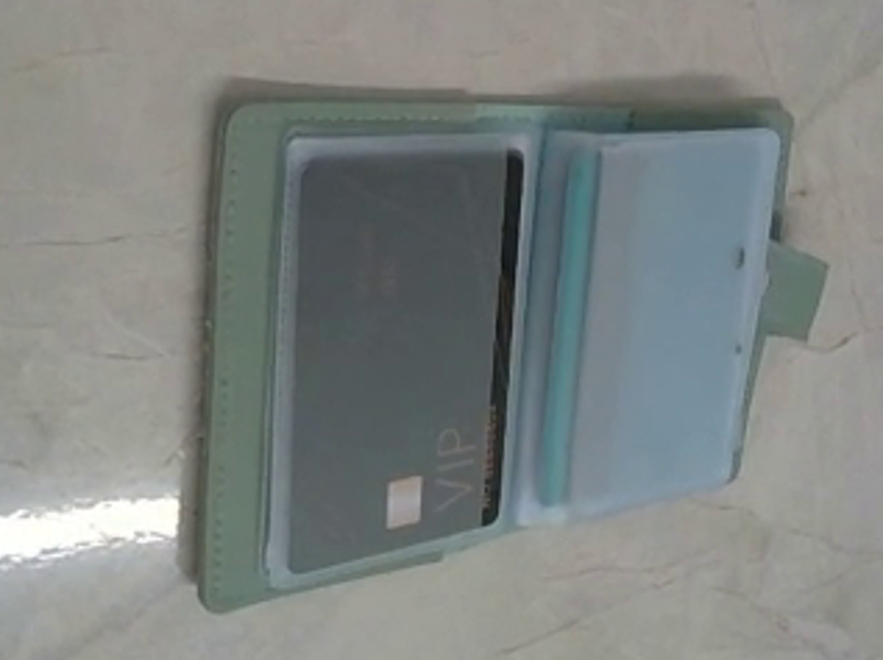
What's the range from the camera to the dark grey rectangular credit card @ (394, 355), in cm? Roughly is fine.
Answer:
23 centimeters
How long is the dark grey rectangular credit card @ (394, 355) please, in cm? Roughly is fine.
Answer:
9 centimeters
